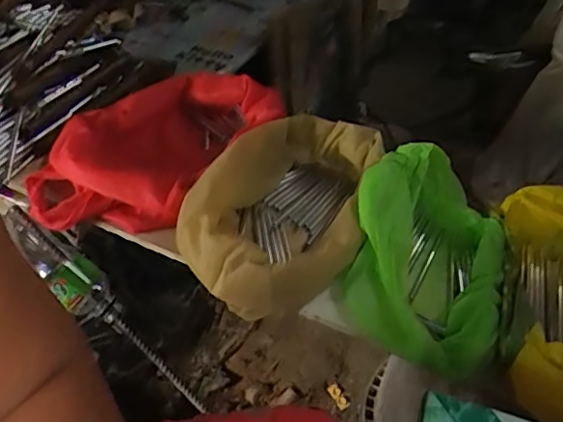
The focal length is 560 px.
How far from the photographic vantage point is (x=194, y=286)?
41.54 inches

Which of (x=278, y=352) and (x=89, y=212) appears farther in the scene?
(x=278, y=352)

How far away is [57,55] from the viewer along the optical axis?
71.0 cm

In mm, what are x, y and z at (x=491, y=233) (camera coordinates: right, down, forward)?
(234, 25, 629)

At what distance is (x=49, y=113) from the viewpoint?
670 mm

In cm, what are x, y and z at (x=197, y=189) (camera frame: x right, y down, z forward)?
(-8.5, -2.2, 56.6)

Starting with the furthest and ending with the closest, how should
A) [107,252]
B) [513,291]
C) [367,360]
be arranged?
[367,360] → [107,252] → [513,291]

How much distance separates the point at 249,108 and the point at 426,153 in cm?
22.2

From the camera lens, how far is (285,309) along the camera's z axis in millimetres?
551

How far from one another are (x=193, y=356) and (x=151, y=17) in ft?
1.933

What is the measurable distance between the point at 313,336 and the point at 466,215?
15.71 inches

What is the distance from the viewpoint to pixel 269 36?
924 millimetres

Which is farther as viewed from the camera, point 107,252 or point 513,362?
point 107,252

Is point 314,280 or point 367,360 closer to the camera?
point 314,280

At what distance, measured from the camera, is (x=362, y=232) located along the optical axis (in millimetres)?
578

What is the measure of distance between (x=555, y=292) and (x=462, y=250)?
14.5 cm

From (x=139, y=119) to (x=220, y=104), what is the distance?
0.105m

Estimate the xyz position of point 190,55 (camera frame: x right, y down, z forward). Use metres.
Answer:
(-0.143, -0.244, 0.883)

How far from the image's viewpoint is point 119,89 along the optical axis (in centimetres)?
74.5

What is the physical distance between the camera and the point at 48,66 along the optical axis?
710mm

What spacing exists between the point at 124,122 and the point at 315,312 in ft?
1.089

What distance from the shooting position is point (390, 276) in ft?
1.787

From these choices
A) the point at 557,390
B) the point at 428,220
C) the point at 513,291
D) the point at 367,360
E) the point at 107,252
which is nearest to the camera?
the point at 557,390
